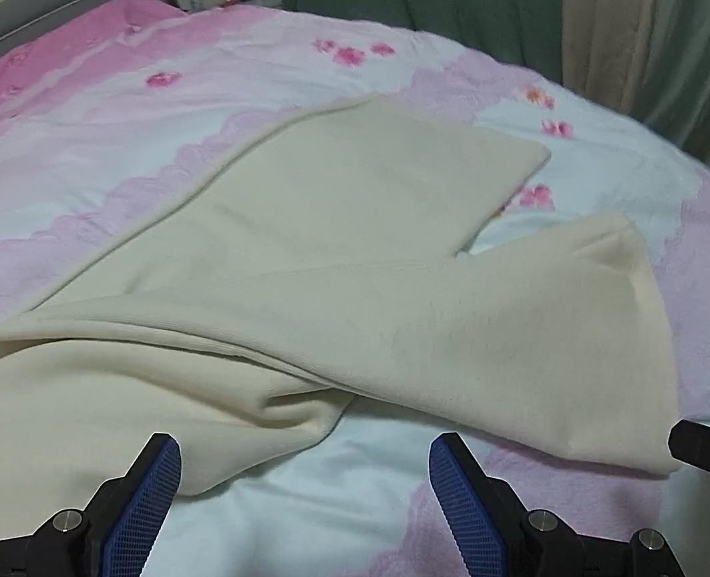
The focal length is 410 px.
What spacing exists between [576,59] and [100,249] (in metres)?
1.309

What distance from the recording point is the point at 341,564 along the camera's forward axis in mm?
166

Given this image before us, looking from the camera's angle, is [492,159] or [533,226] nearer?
[533,226]

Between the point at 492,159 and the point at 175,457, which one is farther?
the point at 492,159

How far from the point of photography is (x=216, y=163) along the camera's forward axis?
367 millimetres

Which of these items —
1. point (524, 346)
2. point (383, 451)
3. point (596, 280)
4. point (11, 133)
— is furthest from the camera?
point (11, 133)

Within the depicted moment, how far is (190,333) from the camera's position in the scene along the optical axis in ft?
0.681

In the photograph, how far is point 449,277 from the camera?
0.808 ft

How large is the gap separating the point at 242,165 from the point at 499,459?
0.325 meters

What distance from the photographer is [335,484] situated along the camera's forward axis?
0.192 meters

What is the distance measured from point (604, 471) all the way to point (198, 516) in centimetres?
23.8

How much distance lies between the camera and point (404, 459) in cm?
20.4

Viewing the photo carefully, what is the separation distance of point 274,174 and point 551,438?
30.5 cm

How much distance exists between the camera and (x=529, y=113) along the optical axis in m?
0.456

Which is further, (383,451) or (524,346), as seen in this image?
(524,346)

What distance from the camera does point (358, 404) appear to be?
223 mm

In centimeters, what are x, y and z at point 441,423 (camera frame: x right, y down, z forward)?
(4.9, 7.3, 21.7)

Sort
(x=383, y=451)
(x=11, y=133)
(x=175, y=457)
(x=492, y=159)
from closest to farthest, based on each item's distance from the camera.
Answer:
(x=175, y=457)
(x=383, y=451)
(x=492, y=159)
(x=11, y=133)

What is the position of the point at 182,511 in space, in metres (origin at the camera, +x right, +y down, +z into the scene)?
(-0.086, 0.113, 0.172)

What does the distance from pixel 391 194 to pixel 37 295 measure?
313 mm

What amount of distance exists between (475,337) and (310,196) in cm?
18.9

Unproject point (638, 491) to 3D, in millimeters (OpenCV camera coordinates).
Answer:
(182, 117, 188)

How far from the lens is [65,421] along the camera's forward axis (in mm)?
196
